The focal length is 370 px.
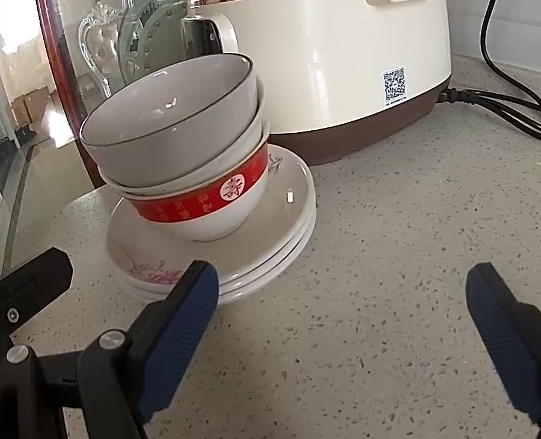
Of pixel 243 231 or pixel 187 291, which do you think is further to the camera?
pixel 243 231

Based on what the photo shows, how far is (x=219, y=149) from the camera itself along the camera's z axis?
0.177m

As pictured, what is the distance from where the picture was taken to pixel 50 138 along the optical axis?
465mm

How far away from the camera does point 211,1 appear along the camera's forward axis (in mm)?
253

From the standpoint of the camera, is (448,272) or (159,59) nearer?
(448,272)

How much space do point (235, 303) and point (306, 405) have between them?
0.078 metres

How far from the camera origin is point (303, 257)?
23.5 centimetres

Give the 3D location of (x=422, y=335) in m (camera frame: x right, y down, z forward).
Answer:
(0.073, 0.060, 0.168)

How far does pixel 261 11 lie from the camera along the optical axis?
0.767ft

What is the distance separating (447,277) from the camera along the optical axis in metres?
0.191

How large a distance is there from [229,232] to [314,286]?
60 mm

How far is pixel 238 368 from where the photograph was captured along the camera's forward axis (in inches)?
7.06

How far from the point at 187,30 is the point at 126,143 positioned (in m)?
0.202

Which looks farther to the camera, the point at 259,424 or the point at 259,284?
the point at 259,284

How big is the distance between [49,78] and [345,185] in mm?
412

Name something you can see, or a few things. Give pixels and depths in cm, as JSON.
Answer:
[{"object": "white rice cooker", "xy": [326, 33], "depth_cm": 23.9}, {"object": "red-banded bowl", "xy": [211, 192], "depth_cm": 19.3}]

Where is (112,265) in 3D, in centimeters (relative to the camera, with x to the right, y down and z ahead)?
(-9.8, 3.0, 21.1)

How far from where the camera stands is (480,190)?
0.243 meters
